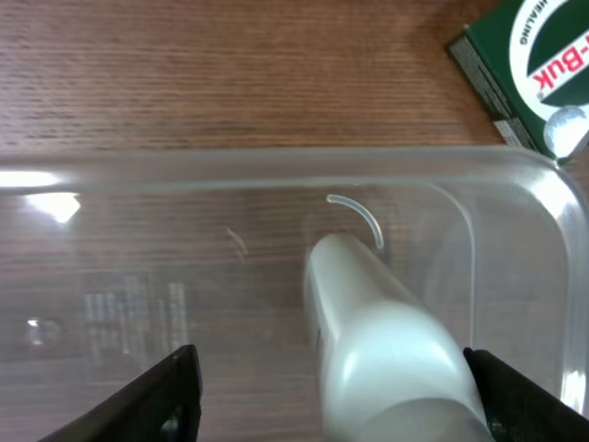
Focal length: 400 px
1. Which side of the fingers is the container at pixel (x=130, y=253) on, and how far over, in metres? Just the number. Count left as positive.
0.084
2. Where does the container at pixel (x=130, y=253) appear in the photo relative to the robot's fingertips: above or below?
above
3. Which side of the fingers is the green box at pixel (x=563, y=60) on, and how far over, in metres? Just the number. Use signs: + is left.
-0.079
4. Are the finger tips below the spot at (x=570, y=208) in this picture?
yes
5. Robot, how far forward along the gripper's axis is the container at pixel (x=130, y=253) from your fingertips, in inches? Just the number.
2.6
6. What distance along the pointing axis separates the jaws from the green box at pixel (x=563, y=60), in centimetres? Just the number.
7.9
